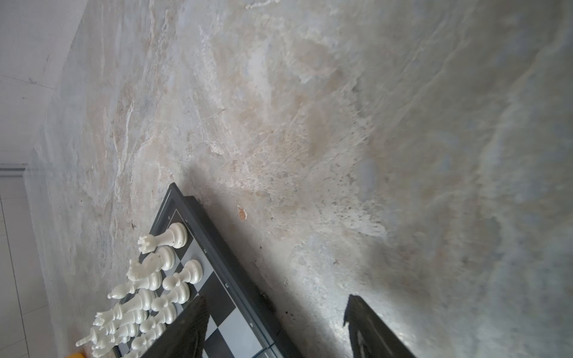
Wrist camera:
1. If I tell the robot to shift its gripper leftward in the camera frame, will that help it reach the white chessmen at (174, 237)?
yes
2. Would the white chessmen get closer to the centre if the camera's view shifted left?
yes
